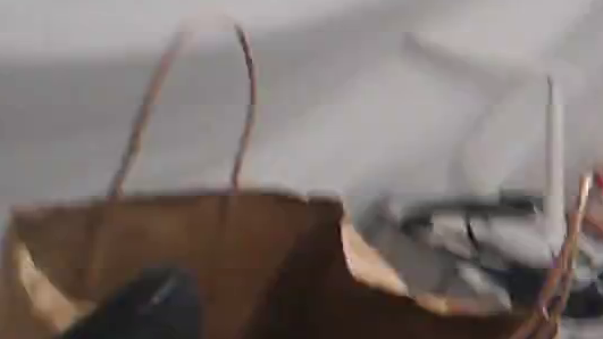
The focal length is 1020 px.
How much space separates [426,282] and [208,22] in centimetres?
52.9

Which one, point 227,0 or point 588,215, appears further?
point 588,215

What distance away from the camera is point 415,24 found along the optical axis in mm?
1523

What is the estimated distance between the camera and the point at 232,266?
0.459 m

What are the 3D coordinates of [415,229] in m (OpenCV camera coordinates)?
(0.181, 0.096, 1.636)

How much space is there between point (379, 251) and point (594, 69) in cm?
49.0

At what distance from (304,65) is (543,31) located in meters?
0.441

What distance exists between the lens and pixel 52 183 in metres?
1.360

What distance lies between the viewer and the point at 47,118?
1.309 m

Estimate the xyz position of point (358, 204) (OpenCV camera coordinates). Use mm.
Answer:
(91, 56, 1645)

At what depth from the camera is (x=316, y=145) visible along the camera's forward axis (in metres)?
1.543

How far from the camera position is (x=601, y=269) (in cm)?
155.2

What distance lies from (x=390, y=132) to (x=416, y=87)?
3.27 inches

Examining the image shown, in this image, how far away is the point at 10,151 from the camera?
1.314 m

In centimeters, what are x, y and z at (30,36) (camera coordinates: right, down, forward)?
(-31.5, -15.7, 125.2)

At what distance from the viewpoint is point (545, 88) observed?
5.614ft

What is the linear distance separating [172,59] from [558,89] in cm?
61.3

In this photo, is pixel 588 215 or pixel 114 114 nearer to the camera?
pixel 114 114

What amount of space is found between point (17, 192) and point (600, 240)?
91.3 centimetres

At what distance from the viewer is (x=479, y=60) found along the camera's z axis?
162.0 cm
